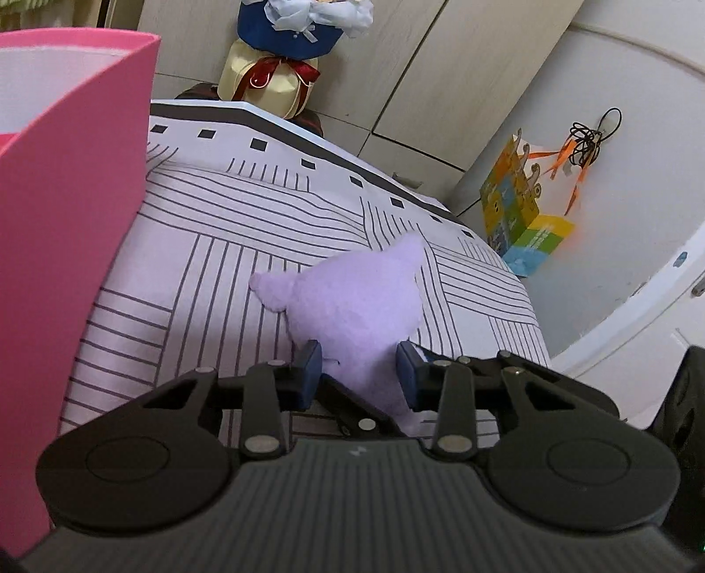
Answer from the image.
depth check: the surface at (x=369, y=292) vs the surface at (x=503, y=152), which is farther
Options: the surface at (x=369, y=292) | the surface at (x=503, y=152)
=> the surface at (x=503, y=152)
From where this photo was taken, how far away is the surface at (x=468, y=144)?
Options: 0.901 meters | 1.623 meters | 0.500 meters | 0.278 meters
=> 0.901 meters
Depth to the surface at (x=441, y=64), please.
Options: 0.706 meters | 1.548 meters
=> 0.706 meters
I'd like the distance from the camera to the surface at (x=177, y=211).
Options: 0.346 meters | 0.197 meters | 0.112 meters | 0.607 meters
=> 0.197 meters
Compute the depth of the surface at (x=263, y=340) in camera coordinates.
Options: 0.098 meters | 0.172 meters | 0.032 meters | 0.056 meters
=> 0.172 meters
